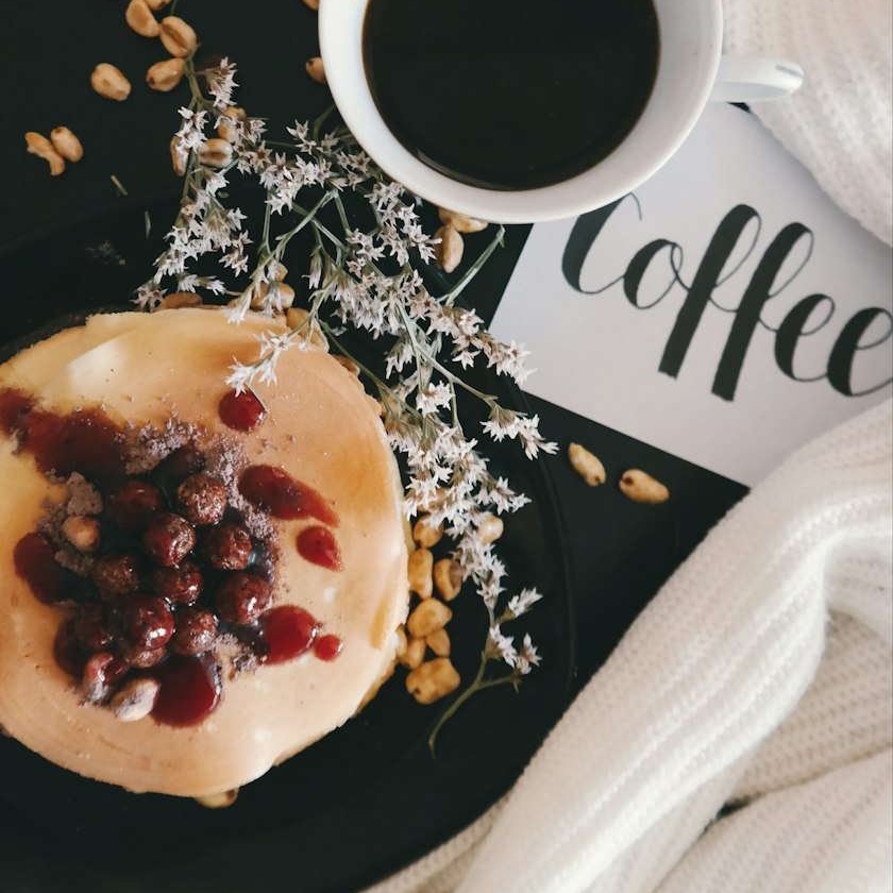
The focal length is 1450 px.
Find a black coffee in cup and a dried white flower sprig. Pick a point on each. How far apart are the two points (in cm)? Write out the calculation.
Black coffee in cup: pixel (509, 43), depth ≈ 33.1 cm
Dried white flower sprig: pixel (356, 304), depth ≈ 33.4 cm
Gap in the image plane ≈ 6.9 cm
Depth gap = 33.4 - 33.1 = 0.3 cm
Straight-line distance = √(gap in the image plane² + depth gap²) = √(6.9² + 0.3²) = 6.9 cm
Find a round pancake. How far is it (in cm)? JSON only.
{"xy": [286, 438], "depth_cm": 33.2}
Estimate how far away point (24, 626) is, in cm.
32.4
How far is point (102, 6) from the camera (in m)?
0.373
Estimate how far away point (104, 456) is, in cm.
32.7
